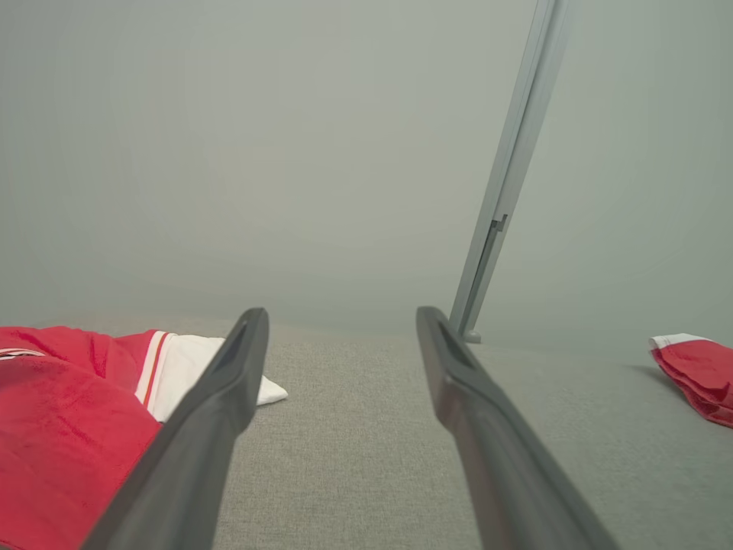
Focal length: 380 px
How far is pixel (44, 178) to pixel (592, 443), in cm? The distance is about 85.6 cm.
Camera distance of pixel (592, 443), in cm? I'd estimate 34.5 cm.
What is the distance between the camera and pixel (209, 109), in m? I'd say 0.600 m.
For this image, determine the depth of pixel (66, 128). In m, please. Close to 0.579 m.
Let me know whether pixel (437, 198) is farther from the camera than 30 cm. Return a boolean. true
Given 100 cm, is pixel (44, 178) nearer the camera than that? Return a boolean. true
